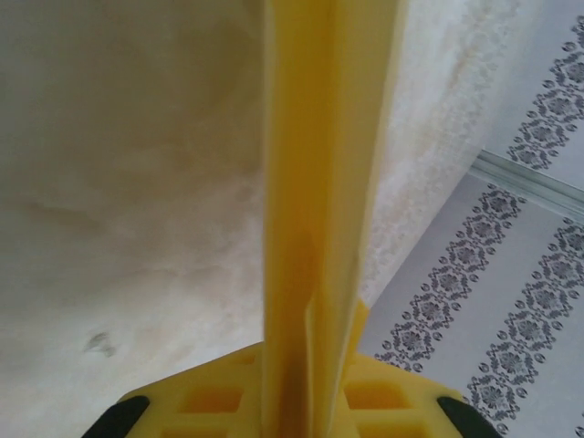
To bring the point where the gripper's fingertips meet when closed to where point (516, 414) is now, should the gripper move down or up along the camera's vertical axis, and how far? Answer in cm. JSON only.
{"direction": "down", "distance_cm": 23.8}

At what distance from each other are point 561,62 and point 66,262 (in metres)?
0.606

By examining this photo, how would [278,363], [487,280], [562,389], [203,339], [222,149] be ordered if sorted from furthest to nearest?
1. [487,280]
2. [562,389]
3. [203,339]
4. [222,149]
5. [278,363]

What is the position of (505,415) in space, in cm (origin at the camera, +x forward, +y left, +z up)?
(50.8, -30.5, -27.6)

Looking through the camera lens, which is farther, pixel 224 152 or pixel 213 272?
pixel 213 272

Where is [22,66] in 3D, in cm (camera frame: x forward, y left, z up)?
(6.1, 4.6, 2.7)

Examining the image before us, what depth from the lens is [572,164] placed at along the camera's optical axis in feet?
1.901

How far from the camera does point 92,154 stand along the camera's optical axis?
0.258 ft

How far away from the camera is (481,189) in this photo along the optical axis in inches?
26.63

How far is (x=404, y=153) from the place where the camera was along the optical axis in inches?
10.42

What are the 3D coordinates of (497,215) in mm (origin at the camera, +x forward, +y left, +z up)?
(646, -373, 13)

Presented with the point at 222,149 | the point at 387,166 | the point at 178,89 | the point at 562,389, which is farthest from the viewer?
the point at 562,389

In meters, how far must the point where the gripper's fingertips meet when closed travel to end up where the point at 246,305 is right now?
0.092

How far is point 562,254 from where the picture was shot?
1.956ft

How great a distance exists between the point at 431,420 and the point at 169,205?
0.275ft

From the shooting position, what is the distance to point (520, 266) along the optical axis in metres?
0.599

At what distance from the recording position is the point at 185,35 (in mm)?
82

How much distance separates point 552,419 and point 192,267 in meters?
0.601

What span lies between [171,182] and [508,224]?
681 mm

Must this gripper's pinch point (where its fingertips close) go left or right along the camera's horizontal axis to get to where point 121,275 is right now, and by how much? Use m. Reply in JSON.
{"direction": "left", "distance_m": 0.050}

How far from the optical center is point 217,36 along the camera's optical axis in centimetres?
8.8

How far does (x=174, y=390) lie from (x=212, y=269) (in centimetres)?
7.5

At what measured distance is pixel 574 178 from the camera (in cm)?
59.8

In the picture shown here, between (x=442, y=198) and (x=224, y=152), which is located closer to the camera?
(x=224, y=152)

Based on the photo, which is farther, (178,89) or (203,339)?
(203,339)

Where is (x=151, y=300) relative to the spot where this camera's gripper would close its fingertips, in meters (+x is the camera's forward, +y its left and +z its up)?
(0.027, 0.048, 0.009)

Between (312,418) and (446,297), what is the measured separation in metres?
0.600
